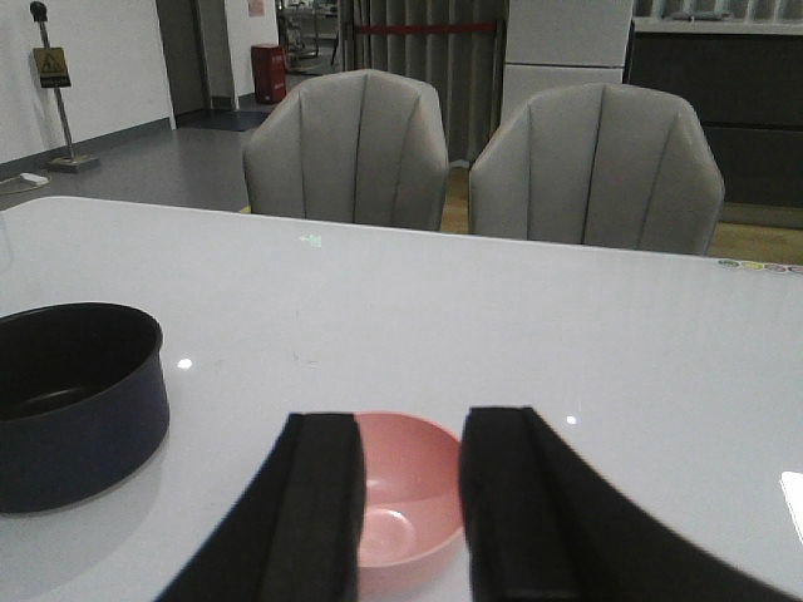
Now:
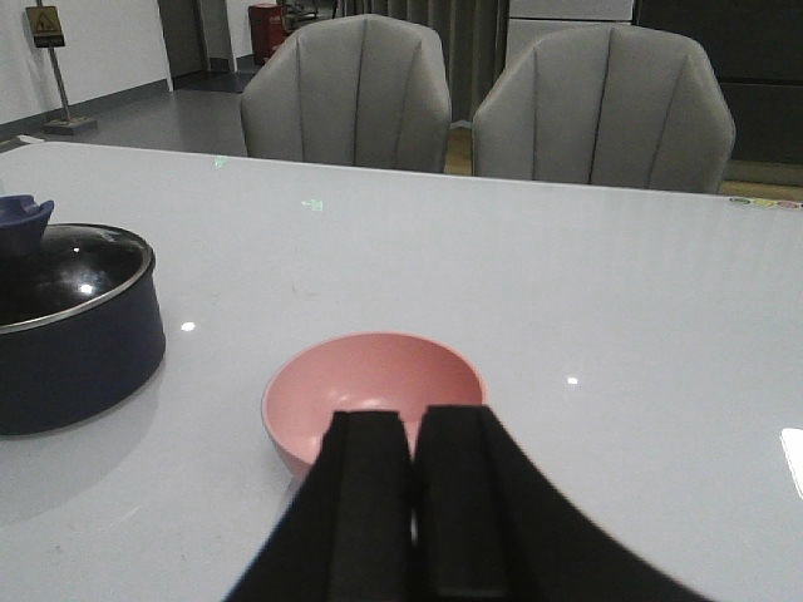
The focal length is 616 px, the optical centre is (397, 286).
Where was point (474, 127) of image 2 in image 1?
[471, 179]
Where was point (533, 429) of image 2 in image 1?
hidden
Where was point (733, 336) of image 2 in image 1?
[722, 410]
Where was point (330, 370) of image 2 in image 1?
hidden
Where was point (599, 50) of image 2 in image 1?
[591, 108]
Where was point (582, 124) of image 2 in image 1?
[576, 179]
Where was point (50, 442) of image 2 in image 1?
[56, 521]
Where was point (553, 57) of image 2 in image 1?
[547, 114]
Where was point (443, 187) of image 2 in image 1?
[440, 246]
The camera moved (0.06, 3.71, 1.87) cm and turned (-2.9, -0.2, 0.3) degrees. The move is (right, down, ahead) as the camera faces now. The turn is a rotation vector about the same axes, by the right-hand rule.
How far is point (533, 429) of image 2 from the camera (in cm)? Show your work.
In image 1: hidden, so can't triangulate
Depth by eye ≈ 43.0 cm
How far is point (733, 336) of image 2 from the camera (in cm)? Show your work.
In image 1: (722, 410)
Lens distortion: small
Corrected for the turn = (722, 410) rotated by (2.9, 0.2, -0.3) degrees = (722, 376)
Parallax in y = 376 - 336 = 40 px
Pixels from centre = 376 - 286 = 90 px
Depth = (focal length · move down - pixels from centre · move ahead) / parallax = (616 · 3.71 - 90 · 1.87) / 40 = (2285.36 - 168.3) / 40 = 2117.06 / 40 = 52.9 cm
